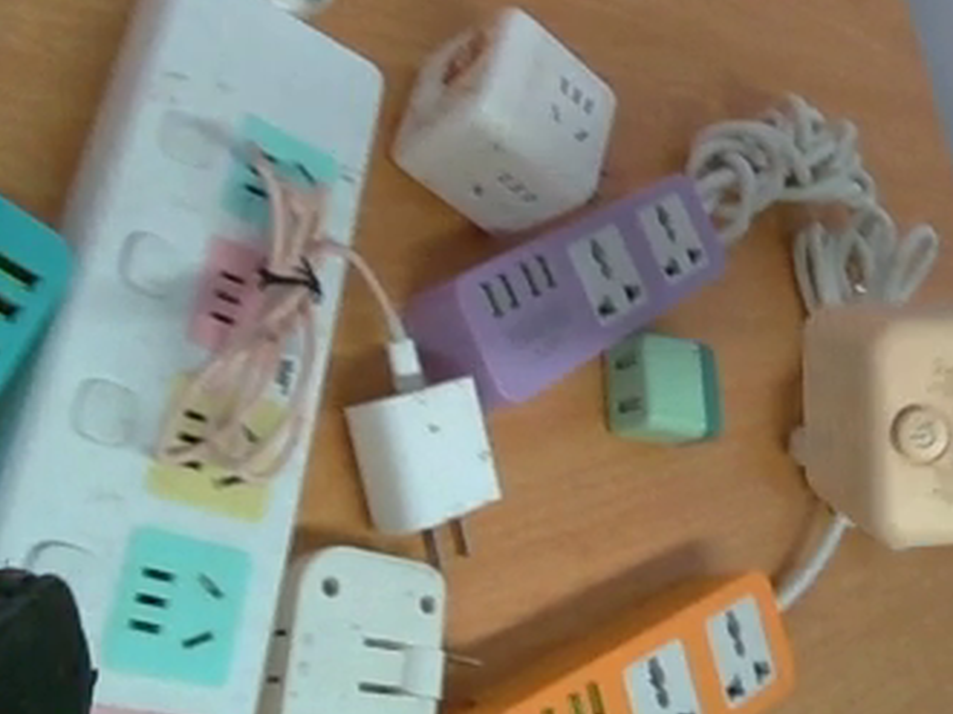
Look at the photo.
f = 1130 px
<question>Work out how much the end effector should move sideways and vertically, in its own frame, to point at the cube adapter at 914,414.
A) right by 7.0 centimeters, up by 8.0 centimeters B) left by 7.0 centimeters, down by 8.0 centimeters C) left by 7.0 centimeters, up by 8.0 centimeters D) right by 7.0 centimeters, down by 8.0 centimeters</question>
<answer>D) right by 7.0 centimeters, down by 8.0 centimeters</answer>
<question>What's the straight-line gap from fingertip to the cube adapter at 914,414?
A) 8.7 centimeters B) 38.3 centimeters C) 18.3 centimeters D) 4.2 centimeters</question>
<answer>C) 18.3 centimeters</answer>
